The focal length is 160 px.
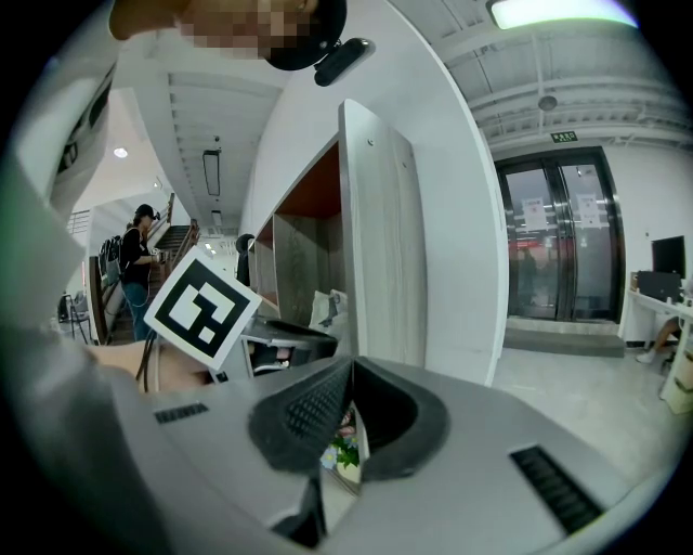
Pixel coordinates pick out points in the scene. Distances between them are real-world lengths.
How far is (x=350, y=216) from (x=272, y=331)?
13.3 cm

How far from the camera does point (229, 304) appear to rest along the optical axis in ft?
0.335

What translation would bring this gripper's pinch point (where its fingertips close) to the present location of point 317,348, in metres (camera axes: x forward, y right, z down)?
(0.063, -0.029, 0.026)

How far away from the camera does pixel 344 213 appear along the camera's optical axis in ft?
0.418

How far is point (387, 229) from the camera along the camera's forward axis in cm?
15.1

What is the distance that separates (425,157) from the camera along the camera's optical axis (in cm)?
18.7

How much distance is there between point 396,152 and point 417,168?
0.160 ft

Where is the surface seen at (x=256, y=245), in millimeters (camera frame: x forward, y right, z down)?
(544, -343, -112)

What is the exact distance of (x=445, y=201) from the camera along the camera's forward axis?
17.8cm

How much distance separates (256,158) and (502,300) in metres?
2.435

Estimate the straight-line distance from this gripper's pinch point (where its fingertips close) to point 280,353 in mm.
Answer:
74

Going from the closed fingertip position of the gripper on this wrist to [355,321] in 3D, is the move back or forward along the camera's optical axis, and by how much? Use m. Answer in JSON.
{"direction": "forward", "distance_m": 0.023}

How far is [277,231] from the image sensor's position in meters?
0.316

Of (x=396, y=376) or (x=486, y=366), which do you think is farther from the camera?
(x=486, y=366)

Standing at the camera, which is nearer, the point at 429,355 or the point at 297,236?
the point at 429,355

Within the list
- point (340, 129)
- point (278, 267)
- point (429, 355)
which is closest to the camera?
point (340, 129)

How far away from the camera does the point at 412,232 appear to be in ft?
0.590

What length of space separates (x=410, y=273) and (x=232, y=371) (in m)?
0.195

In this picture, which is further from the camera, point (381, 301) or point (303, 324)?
point (303, 324)

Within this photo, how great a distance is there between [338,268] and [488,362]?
0.315 meters

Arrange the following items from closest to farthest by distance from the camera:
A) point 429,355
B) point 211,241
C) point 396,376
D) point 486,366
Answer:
1. point 396,376
2. point 486,366
3. point 429,355
4. point 211,241

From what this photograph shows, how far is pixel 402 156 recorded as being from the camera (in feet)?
0.572

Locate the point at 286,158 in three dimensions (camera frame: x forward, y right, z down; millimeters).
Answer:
(634, -295, -542)

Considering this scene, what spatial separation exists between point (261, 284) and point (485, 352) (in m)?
0.638

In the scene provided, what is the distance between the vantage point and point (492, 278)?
0.148 meters

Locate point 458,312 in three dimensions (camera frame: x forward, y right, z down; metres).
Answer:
(0.178, 0.132, 0.045)

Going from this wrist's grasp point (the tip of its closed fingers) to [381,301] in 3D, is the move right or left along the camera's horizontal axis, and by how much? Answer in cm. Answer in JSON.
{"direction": "right", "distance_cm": 3.5}
